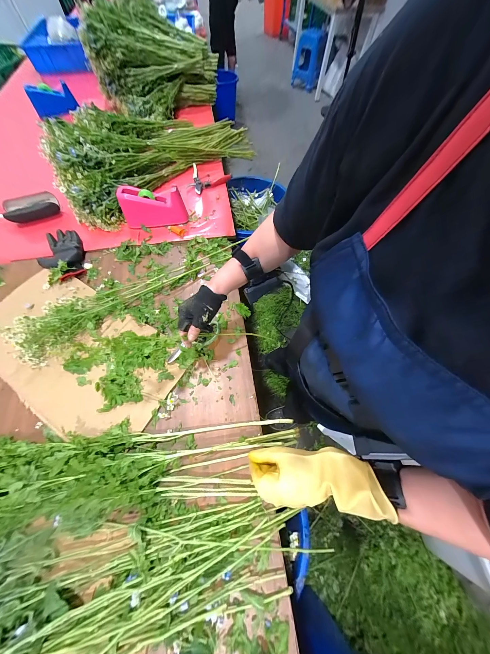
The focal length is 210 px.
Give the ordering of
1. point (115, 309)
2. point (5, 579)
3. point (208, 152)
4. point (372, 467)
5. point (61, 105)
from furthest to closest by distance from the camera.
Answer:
point (61, 105) > point (208, 152) > point (115, 309) > point (5, 579) > point (372, 467)

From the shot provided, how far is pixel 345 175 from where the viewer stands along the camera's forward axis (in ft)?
0.659

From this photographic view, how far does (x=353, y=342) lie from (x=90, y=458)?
20.10 inches

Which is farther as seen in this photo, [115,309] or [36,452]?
[115,309]

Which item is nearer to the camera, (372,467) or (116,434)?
(372,467)

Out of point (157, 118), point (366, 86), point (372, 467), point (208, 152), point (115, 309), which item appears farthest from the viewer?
point (157, 118)

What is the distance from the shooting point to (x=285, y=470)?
0.350 meters

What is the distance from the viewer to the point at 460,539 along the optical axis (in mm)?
243

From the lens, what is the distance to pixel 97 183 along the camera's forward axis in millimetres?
697

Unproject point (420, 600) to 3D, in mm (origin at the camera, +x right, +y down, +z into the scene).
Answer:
(691, 1071, 833)

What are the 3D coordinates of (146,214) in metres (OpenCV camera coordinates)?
(-0.330, -0.376, 0.708)

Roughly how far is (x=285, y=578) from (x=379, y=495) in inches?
10.12

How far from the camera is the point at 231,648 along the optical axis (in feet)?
1.107

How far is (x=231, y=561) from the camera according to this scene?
1.238ft

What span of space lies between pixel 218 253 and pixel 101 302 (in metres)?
0.373

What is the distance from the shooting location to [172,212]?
0.725 m

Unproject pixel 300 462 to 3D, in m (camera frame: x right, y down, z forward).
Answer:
(0.092, 0.224, 0.350)

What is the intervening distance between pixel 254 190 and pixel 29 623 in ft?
5.640

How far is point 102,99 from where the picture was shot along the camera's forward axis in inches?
67.78

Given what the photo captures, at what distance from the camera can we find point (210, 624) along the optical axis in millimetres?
347

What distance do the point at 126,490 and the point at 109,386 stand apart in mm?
216

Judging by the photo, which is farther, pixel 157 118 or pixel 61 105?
pixel 61 105

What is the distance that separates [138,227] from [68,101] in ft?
3.839
